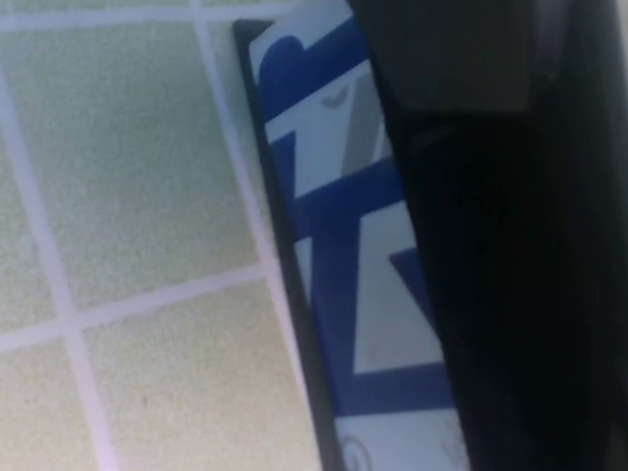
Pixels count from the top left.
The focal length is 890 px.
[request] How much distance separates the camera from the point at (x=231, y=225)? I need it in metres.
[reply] ~0.156m
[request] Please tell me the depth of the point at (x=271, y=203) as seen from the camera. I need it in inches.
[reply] ~6.4in
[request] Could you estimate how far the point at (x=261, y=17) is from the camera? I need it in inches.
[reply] ~6.6in
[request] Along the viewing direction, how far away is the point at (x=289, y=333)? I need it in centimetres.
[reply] ~15.8cm
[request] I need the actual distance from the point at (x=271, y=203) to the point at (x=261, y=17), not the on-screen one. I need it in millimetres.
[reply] ~36mm
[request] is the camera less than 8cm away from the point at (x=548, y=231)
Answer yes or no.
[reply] no
